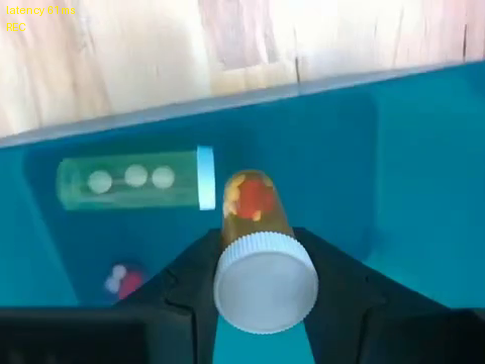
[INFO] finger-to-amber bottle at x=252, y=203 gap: 0.7 in
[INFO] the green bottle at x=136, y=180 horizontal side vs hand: left
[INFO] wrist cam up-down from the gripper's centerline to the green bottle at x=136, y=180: up 0.3 in
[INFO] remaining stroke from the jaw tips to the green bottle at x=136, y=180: 1.5 in
